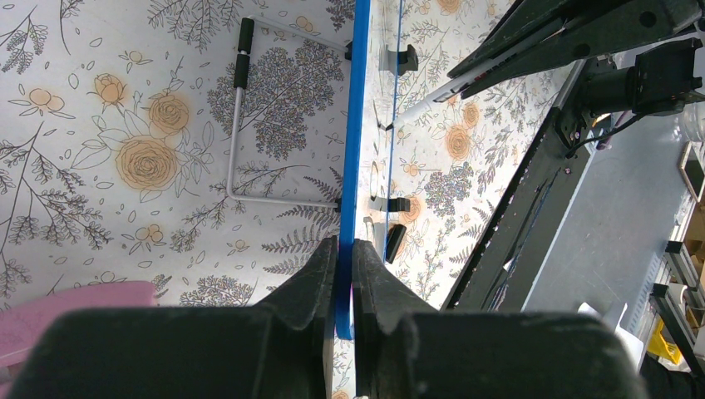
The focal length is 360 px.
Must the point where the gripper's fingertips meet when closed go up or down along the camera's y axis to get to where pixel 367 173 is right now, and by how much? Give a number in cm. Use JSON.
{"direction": "up", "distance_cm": 3.2}

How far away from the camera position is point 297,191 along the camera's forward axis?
323mm

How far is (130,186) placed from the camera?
0.255 meters

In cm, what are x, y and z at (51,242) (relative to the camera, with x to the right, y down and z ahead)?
(-20.0, 2.6, 23.4)

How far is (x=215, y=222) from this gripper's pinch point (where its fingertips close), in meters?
0.176

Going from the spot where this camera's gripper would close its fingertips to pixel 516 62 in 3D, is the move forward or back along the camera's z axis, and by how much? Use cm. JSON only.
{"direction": "forward", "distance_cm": 5.9}

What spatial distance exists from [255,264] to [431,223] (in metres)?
0.205

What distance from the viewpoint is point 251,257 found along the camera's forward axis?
30.4 centimetres

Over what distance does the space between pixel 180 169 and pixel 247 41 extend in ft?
0.376

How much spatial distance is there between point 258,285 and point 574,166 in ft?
1.713

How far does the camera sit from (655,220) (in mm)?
748

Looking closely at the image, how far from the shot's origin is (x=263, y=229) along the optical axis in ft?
1.011

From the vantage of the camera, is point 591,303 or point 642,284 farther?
point 642,284

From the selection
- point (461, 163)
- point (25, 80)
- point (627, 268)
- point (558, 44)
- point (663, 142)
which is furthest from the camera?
point (663, 142)

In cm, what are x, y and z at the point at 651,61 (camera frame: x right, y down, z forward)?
(39.0, -18.7, 46.4)

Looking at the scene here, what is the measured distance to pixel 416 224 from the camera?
0.400m

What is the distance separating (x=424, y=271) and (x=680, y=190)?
791 mm

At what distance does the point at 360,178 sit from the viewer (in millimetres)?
140

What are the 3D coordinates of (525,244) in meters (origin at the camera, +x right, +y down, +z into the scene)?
(0.244, 0.059, 0.506)

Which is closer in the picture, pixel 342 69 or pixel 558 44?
pixel 558 44

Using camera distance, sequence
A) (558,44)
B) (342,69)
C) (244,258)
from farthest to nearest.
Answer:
1. (342,69)
2. (244,258)
3. (558,44)

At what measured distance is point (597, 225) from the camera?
0.615m

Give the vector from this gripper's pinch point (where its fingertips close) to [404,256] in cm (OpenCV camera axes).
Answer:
(5.7, 4.0, 24.4)

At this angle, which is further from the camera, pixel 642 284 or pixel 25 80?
pixel 642 284

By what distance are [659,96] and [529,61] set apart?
0.392 meters

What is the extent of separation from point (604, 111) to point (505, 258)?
28.9cm

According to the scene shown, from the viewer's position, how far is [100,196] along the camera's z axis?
0.807 ft
